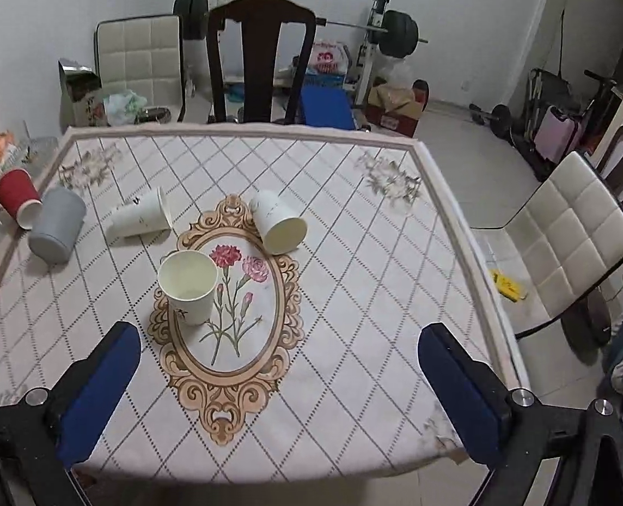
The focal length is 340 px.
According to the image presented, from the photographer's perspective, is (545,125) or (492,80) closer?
(545,125)

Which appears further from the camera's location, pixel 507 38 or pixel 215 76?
pixel 507 38

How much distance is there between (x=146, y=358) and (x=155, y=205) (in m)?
0.23

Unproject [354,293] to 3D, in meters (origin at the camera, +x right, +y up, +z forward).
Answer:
(0.067, -0.062, 0.512)

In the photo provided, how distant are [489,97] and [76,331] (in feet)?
11.12

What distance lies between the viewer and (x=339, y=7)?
6.182 ft

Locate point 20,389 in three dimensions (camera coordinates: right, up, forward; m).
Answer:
(-0.396, -0.205, 0.307)

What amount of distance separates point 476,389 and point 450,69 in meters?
3.00

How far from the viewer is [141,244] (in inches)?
19.50

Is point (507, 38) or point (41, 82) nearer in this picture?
point (41, 82)

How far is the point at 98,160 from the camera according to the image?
0.60 meters

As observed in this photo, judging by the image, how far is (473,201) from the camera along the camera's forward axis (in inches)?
76.07

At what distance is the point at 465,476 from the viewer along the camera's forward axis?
95.8 centimetres

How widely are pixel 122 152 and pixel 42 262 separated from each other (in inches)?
12.14

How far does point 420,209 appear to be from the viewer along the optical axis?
25.83 inches

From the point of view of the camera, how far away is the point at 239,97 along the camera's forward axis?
2162 mm

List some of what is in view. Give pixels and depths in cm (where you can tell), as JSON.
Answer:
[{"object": "red cup", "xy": [18, 198], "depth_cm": 42.3}, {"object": "dark wooden chair", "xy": [262, 60], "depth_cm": 114.4}, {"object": "white paper cup", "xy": [189, 288], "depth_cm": 39.6}, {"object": "grey cup", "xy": [56, 225], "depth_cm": 40.4}, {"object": "white padded chair", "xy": [570, 240]}, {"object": "table", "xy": [368, 295], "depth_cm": 51.3}]

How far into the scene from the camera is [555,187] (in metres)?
0.90
